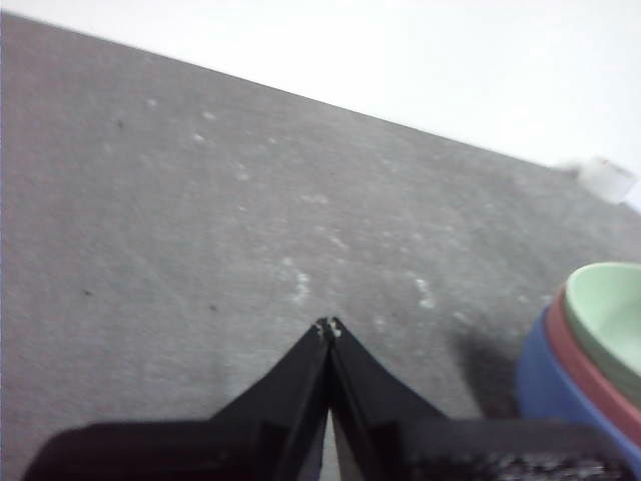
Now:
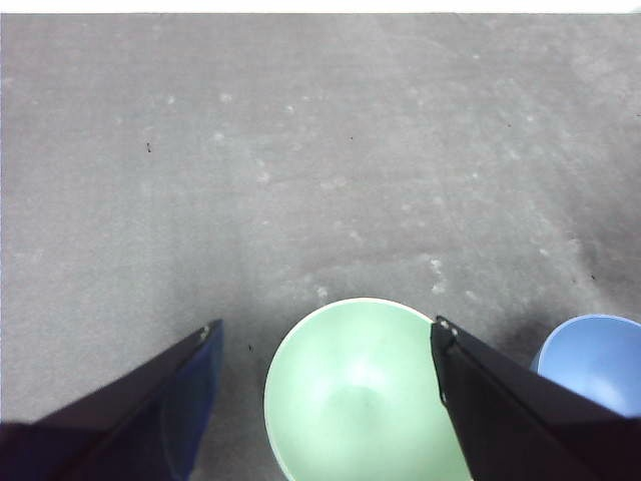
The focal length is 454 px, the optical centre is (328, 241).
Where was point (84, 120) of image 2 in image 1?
[53, 88]
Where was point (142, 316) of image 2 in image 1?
[78, 248]
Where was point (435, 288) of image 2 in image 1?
[423, 302]
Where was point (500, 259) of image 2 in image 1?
[484, 294]
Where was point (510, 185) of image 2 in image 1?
[482, 243]
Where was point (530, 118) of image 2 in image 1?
[489, 205]
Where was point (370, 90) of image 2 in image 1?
[347, 150]
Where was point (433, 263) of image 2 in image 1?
[418, 281]
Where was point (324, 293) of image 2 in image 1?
[304, 279]
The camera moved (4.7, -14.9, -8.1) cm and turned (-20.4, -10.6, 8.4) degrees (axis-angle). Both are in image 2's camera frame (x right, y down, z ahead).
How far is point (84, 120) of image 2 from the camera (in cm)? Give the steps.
Match in image 1: (53, 88)
Lens distortion: small
Corrected for the turn = (53, 88) rotated by (20.4, 10.6, -8.4) degrees = (88, -53)
Shift in y = -53 − 120 = -173 px
Pixels from centre = -53 − 241 = -294 px
Depth = (focal length × move down − pixels from centre × move ahead) / shift = (454 × (-14.9) − (-294) × (-8.1)) / (-173) = (-6764.6 − 2381.4) / (-173) = -9146 / (-173) = 52.9 cm
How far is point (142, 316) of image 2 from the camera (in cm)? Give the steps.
Match in image 1: (78, 248)
Lens distortion: small
Corrected for the turn = (78, 248) rotated by (20.4, 10.6, -8.4) degrees = (162, 117)
Shift in y = 117 − 316 = -199 px
Pixels from centre = 117 − 241 = -124 px
Depth = (focal length × move down − pixels from centre × move ahead) / shift = (454 × (-14.9) − (-124) × (-8.1)) / (-199) = (-6764.6 − 1004.4) / (-199) = -7769 / (-199) = 39.0 cm
